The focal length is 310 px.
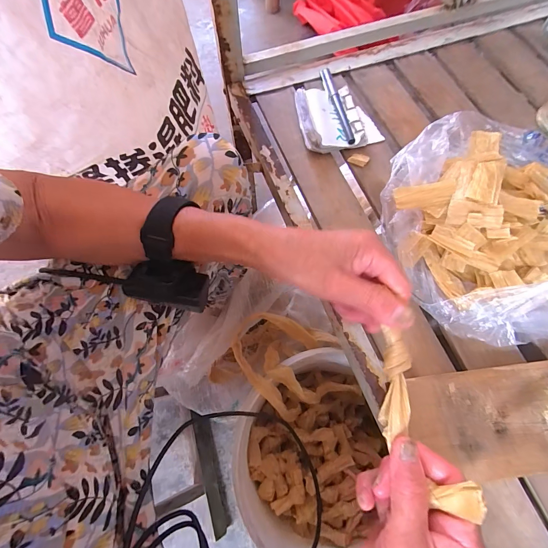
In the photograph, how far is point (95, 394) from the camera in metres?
0.293

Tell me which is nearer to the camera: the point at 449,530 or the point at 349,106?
the point at 449,530

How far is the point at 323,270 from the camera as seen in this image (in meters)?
0.214

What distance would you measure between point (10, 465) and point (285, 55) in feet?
1.777

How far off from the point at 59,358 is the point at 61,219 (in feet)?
0.413

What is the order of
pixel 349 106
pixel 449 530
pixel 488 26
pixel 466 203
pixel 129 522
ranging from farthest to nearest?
pixel 488 26
pixel 349 106
pixel 466 203
pixel 129 522
pixel 449 530

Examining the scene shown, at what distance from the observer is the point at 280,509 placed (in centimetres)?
41.9

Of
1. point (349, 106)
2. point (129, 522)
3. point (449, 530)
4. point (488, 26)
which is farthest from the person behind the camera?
point (488, 26)

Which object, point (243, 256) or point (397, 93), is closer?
point (243, 256)

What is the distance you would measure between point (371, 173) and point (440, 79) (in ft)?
0.698

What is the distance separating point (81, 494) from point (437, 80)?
63.5 centimetres

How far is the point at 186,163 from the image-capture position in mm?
294

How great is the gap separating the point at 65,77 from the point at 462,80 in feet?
1.676

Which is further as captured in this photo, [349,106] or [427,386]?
[349,106]

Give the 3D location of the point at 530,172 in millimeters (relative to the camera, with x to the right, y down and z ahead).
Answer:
(298, -118, 357)

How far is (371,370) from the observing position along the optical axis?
0.996ft

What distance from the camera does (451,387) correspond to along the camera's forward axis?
0.279 meters

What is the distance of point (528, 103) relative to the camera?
44.0cm

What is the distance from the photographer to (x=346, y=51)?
47.3 centimetres

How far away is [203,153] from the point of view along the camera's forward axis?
295 millimetres

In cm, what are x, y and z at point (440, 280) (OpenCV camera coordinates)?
(17.3, 0.7, 31.8)

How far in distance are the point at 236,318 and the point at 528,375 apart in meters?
0.371

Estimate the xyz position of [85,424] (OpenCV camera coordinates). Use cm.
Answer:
(-16.4, 13.1, 26.9)
